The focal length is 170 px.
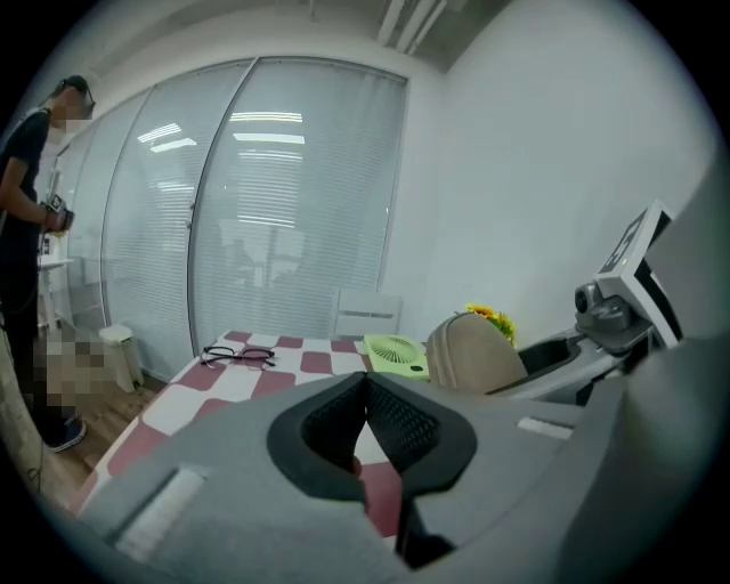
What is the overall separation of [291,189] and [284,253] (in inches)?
13.24

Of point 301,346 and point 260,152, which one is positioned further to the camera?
point 260,152

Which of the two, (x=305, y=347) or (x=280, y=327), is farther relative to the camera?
(x=280, y=327)

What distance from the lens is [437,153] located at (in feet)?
2.830

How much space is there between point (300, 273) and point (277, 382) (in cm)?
67.3

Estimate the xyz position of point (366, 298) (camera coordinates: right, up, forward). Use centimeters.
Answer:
(0.9, -3.8, 87.1)

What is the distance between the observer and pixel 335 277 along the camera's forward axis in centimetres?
89.5

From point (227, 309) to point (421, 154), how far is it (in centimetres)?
142.9

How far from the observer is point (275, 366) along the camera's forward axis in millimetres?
297

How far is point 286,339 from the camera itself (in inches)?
16.27

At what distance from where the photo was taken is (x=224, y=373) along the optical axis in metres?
0.236

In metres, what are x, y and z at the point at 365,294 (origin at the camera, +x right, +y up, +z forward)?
(0.003, -0.020, 0.869)

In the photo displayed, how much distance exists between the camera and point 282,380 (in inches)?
10.39

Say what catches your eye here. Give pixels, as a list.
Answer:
- case (473, 353)

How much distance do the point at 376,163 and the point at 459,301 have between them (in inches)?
33.18

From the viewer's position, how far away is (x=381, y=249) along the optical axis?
916 millimetres

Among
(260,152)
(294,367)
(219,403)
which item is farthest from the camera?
(260,152)

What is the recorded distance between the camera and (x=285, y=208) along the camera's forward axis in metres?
0.784
